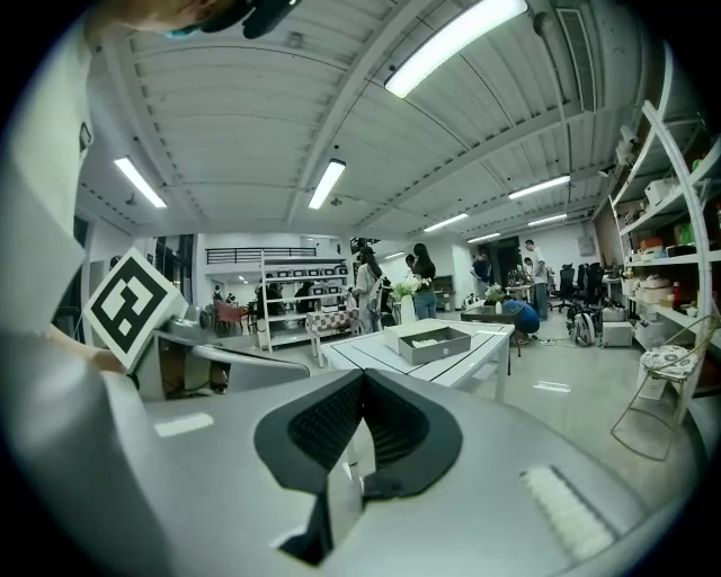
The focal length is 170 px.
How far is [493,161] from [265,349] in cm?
512.2

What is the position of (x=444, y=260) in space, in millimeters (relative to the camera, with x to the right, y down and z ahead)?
(2380, -726, 4651)

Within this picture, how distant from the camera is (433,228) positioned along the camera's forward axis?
3821 mm

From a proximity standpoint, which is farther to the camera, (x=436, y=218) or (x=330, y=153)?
(x=436, y=218)

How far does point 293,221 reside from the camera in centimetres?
369.0

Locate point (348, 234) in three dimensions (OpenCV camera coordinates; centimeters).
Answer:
(-36.9, -131.9, 428.6)

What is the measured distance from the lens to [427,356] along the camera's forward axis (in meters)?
0.489

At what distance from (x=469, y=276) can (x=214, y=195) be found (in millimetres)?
6247

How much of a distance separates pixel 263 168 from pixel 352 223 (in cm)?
259.5

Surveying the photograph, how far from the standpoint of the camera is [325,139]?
143.4 cm

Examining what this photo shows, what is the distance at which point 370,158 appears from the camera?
6.530ft

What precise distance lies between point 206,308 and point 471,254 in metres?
7.715

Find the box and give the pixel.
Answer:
[433, 343]

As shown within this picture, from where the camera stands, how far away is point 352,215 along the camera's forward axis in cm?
376.8

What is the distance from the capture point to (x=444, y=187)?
2.625 meters

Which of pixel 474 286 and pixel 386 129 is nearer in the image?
pixel 386 129

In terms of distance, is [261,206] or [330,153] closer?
[330,153]

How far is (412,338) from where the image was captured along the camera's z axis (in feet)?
2.008
